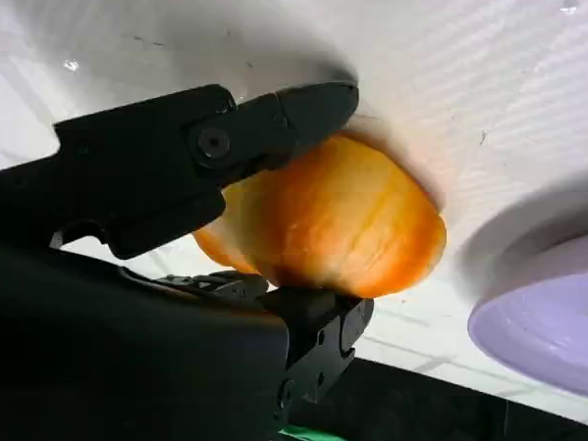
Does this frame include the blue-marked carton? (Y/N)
N.
Tell me how far it is between the surface at (321, 419) and the surface at (312, 52). Use millimeters.
660
Give the pixel coordinates of the tabletop.
(490, 66)
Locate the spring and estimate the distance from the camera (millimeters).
No spring visible.
